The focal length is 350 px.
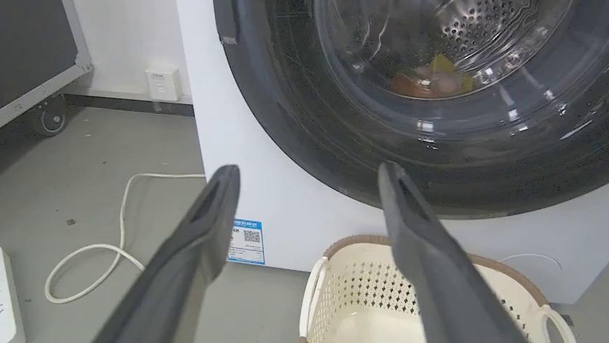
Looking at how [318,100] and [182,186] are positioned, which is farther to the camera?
[182,186]

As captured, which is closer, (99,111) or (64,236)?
(64,236)

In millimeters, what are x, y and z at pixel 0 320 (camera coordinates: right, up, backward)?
(-485, -238, -559)

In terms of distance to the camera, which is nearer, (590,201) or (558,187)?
(558,187)

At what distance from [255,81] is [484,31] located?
0.26m

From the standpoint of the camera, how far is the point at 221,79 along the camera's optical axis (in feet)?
1.37

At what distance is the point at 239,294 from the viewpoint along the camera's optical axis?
2.043ft

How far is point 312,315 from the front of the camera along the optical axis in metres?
0.44

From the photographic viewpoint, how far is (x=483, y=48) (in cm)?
38.3

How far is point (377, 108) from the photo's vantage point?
430 millimetres

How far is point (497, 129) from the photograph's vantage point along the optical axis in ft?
1.31

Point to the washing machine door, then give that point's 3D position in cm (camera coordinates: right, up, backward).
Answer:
(287, 104), at (-1.9, 7.6, -39.4)

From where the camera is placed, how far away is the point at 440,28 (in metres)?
0.38

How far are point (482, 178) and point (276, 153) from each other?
0.846 feet

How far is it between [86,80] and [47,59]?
0.677 feet

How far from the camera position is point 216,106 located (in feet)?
1.46

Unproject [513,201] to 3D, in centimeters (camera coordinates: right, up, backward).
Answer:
(24.7, -3.6, -40.5)

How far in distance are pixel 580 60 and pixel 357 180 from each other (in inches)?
10.76
